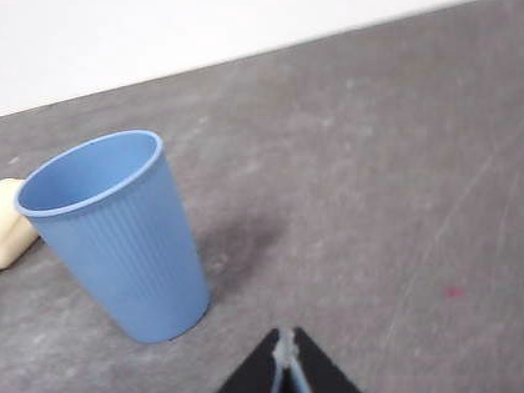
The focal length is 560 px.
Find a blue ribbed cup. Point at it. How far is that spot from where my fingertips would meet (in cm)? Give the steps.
Where the fingertips would meet: pixel (286, 342), depth: about 13.4 cm
Blue ribbed cup: pixel (104, 203), depth: about 26.8 cm
Forward = object depth - fingertip depth = 26.8 - 13.4 = 13.4 cm
Right of the fingertips: about -8.7 cm
Down from the fingertips: about -4.0 cm
Distance = sqrt(forward^2 + right^2 + down^2) = sqrt(13.4^2 + (-8.7)^2 + (-4.0)^2) = 16.5 cm
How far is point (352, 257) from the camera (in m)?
0.343
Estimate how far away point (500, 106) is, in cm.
43.6
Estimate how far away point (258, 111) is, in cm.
58.2
